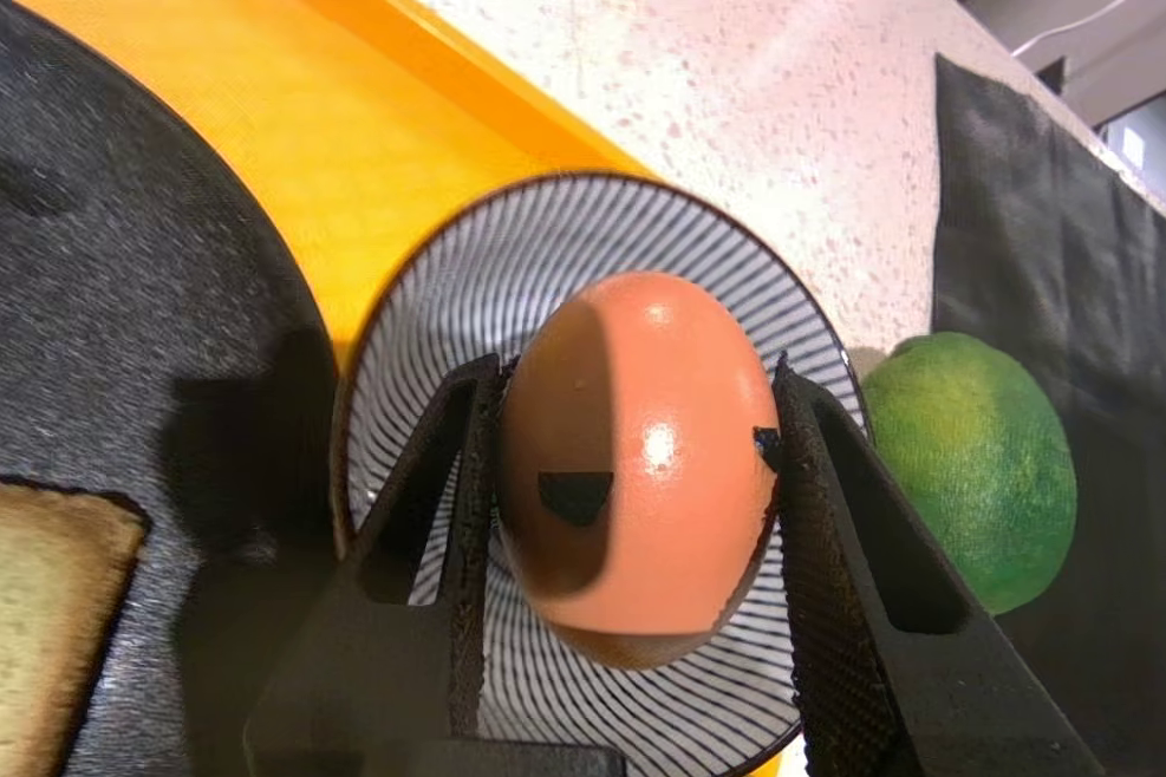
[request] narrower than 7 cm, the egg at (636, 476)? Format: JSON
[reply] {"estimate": true}
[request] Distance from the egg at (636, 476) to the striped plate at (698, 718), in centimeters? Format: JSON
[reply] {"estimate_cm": 7.5}
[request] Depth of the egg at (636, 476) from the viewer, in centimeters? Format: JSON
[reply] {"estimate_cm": 9.1}
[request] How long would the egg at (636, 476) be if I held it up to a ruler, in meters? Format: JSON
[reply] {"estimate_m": 0.055}
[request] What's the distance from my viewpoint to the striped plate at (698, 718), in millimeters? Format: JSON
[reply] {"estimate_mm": 145}
